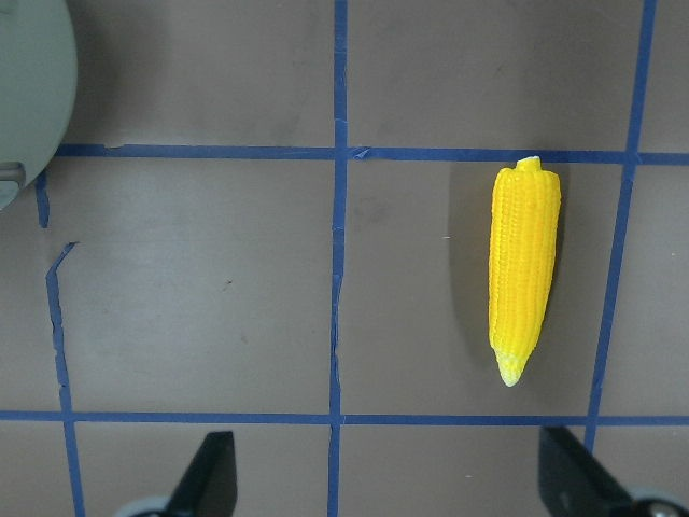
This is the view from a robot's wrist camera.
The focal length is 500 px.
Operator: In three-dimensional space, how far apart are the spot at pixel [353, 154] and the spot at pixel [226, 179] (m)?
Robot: 0.106 meters
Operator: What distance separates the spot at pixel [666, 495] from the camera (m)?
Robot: 0.488 meters
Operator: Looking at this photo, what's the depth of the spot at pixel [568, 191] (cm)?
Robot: 41.5 centimeters
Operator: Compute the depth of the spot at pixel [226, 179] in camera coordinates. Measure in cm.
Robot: 41.0 centimeters
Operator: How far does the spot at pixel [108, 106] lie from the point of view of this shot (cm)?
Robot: 39.5 centimeters
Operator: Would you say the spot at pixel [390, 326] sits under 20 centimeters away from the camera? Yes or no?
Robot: no
